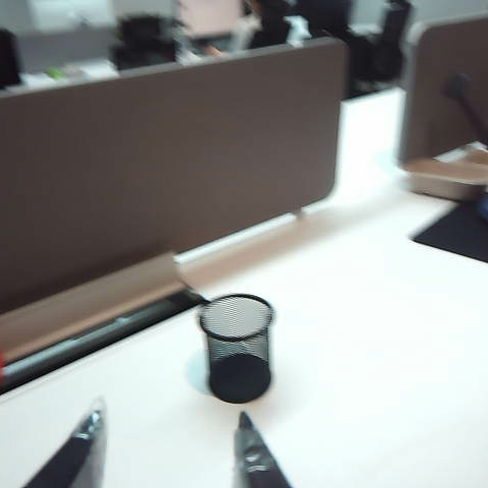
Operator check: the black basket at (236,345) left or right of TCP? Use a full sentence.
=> To reach the black basket at (236,345), the hand has to go right.
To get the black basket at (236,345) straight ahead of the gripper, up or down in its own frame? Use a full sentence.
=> In the end effector's frame, the vertical direction toward the black basket at (236,345) is down.
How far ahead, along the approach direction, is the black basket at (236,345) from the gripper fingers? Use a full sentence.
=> The forward offset of the black basket at (236,345) from the gripper's fingertips along the gripper's axis is 12.8 in.
